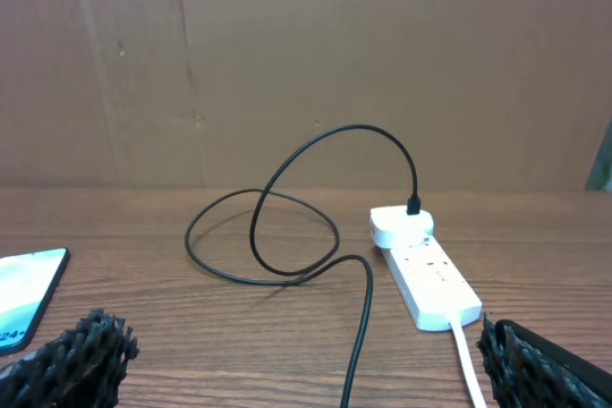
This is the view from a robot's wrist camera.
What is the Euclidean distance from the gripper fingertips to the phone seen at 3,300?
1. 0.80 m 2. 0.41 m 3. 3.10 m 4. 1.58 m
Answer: 2. 0.41 m
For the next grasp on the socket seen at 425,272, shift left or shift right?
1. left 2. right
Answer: 2. right
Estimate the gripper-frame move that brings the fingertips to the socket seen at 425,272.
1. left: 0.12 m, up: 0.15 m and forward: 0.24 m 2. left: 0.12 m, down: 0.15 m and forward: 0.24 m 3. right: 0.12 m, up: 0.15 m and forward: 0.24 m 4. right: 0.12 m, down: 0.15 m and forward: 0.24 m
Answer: 4. right: 0.12 m, down: 0.15 m and forward: 0.24 m
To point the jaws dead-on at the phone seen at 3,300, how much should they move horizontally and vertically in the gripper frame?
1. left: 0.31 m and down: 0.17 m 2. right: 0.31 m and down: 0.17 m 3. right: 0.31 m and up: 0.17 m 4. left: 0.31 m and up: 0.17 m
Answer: 1. left: 0.31 m and down: 0.17 m
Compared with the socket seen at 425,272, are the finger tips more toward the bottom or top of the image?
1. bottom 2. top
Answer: 1. bottom
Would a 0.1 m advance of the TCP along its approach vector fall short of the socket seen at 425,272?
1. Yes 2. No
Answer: 1. Yes
